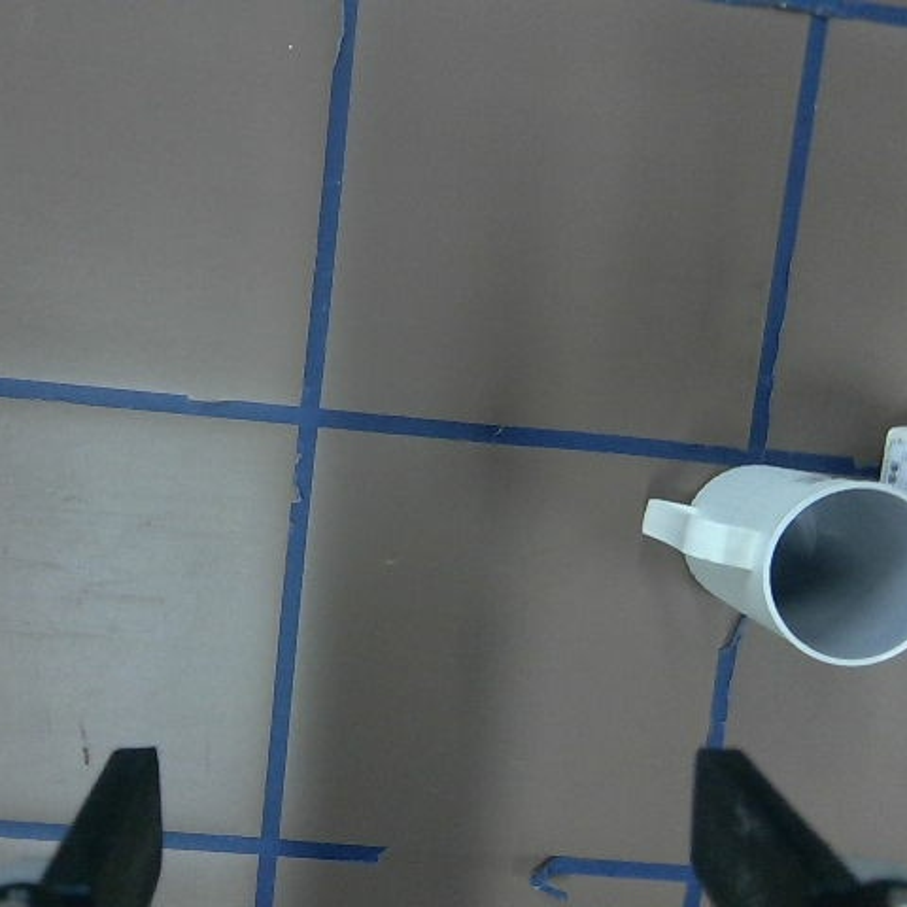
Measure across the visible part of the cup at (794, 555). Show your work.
Physical size ~ 7.5 cm
Opposite edges: (753, 620), (843, 478)
Apparent size = sqrt((843 - 753)**2 + (620 - 478)**2) = 168 px
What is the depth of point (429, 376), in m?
0.45
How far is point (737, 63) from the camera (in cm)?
43.6
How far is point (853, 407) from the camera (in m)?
0.46
